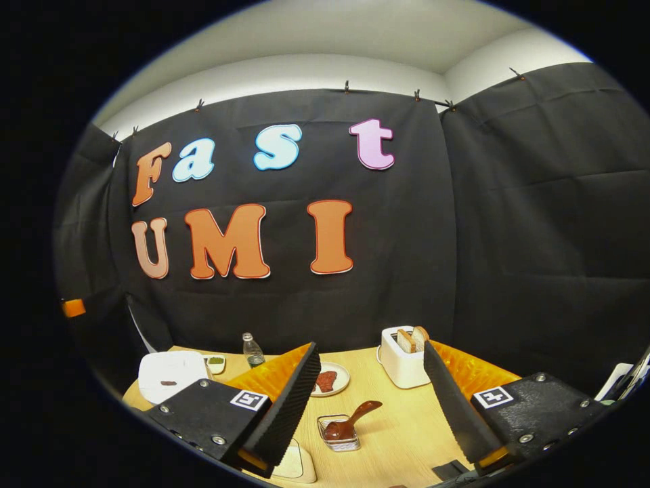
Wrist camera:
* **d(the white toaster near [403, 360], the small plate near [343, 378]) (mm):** 242
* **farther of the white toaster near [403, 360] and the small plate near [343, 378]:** small plate
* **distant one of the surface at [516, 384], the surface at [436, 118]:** surface at [436, 118]
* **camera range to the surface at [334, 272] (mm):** 820
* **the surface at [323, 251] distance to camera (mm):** 814
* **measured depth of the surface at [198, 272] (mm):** 793
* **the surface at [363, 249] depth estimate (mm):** 826
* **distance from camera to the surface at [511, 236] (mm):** 559
